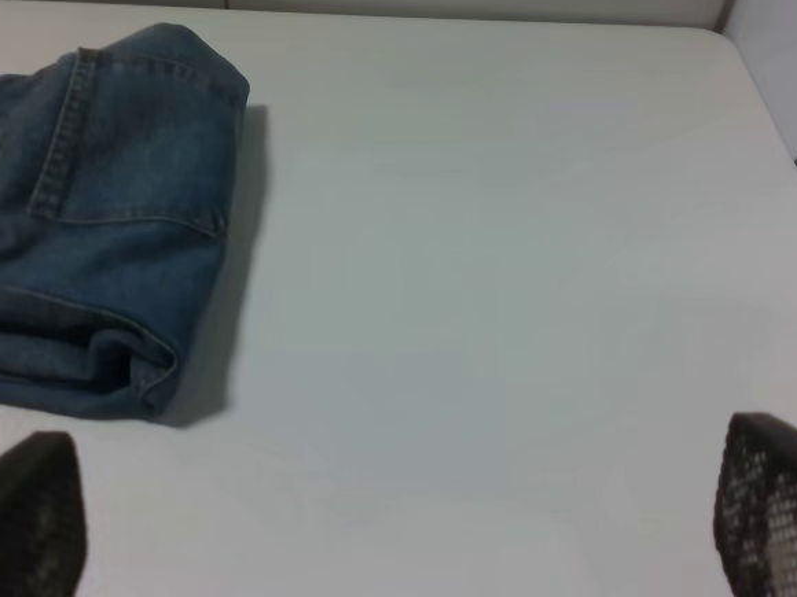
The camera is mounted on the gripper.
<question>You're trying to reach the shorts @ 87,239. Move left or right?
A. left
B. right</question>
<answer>A.</answer>
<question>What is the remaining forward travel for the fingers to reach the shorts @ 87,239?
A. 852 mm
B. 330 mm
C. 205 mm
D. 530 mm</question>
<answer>B.</answer>
